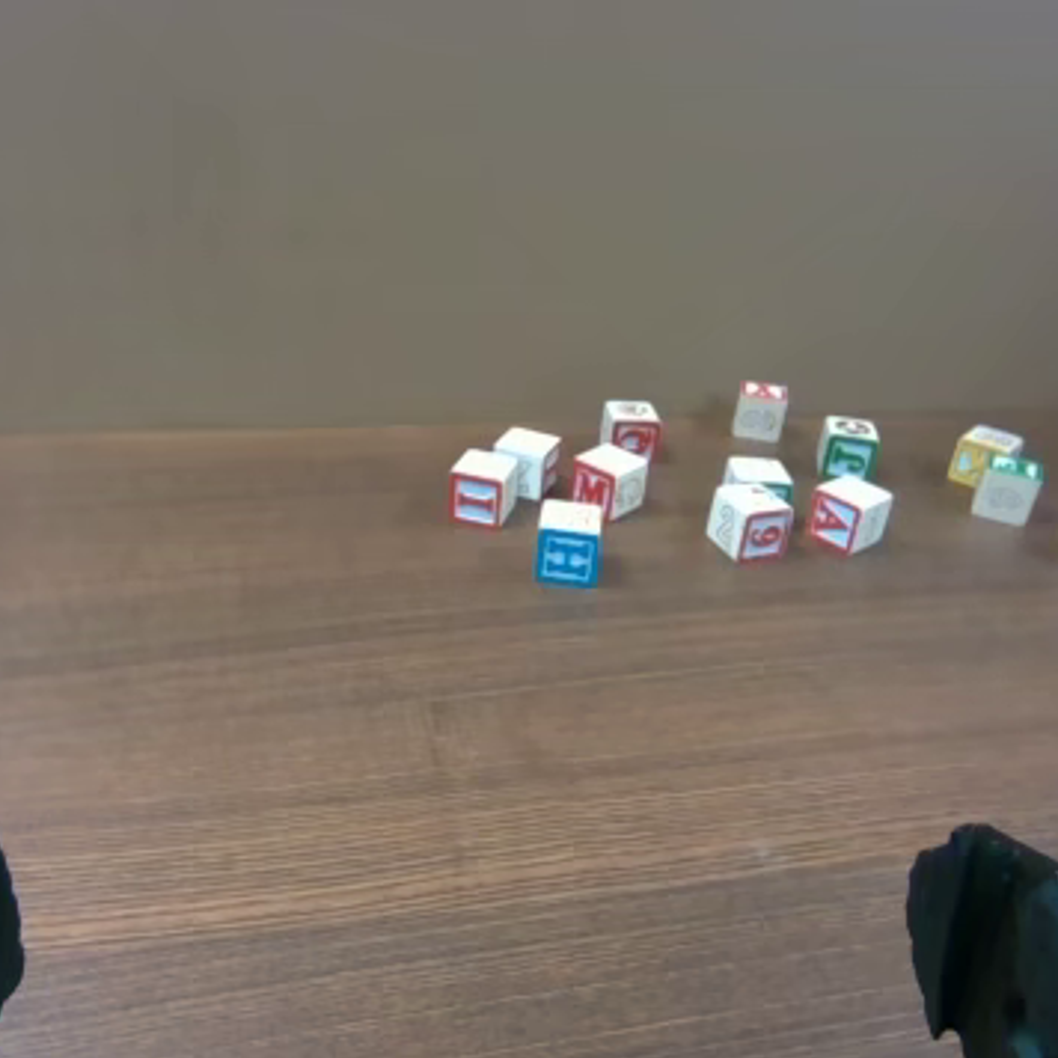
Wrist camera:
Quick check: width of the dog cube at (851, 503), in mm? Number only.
38
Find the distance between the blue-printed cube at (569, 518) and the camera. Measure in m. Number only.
0.468
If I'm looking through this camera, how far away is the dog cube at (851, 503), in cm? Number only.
50.5
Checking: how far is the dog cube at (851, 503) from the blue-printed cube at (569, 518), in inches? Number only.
6.1
